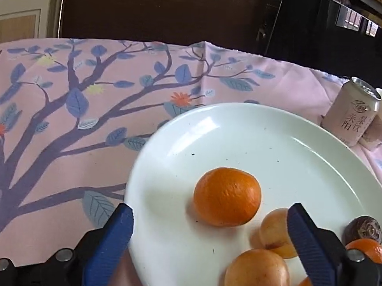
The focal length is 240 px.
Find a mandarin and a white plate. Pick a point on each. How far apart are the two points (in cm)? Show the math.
Mandarin: at (227, 196), depth ≈ 15.0 cm
White plate: at (252, 138), depth ≈ 25.3 cm
Difference across the image ≈ 5.3 cm
Depth difference = 25.3 - 15.0 = 10.3 cm
Total distance = √(difference across the image² + depth difference²) = √(5.3² + 10.3²) = 11.6 cm
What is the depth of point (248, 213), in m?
0.15
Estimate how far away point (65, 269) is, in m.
0.06
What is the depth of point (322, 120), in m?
0.34
